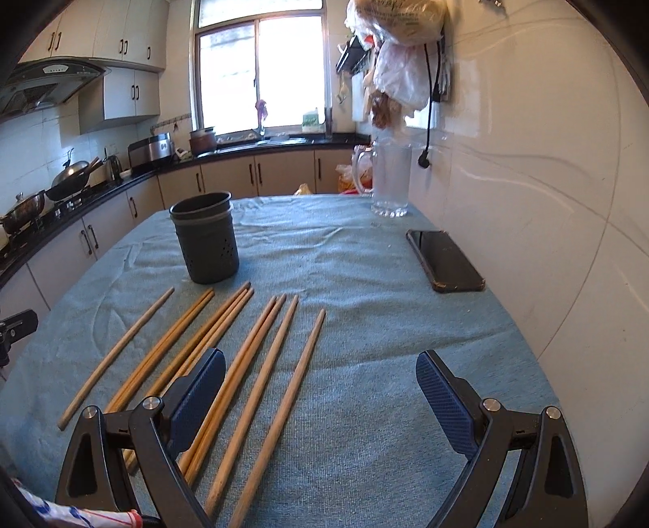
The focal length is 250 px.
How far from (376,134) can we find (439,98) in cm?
75.9

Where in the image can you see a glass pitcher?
(387,182)

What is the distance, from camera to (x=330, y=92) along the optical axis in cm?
151.7

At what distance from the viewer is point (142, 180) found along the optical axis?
1183 mm

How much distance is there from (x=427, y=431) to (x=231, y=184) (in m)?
1.606

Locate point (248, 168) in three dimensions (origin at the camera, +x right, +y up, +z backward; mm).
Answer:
(-445, 689, -1379)

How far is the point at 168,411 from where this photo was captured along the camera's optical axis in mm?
62

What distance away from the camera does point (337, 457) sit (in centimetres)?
13.5

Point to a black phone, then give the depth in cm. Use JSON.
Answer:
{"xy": [444, 260], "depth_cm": 32.4}

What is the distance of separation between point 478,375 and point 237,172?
1.570 metres

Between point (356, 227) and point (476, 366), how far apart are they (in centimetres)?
31.2

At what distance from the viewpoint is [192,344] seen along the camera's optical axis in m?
0.212

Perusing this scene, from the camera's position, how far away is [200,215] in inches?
9.80

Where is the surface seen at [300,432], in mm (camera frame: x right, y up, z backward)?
(-14, -106, -152)

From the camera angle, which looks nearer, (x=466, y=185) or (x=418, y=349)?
(x=418, y=349)

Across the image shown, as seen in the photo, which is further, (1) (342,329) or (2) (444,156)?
(2) (444,156)

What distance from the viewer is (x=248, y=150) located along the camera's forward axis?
1.317 metres

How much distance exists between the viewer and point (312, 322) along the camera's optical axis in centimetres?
24.6

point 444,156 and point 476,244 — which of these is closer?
point 476,244
